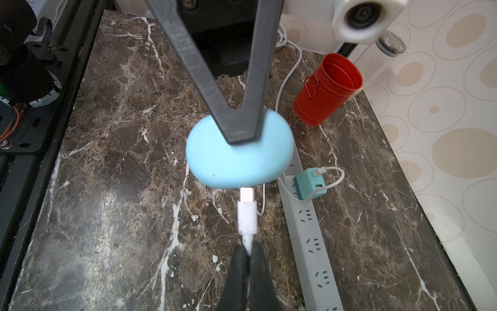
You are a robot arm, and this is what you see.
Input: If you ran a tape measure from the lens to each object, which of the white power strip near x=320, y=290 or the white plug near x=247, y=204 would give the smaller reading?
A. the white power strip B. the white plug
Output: B
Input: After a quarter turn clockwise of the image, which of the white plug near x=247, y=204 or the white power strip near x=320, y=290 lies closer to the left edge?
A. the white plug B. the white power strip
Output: B
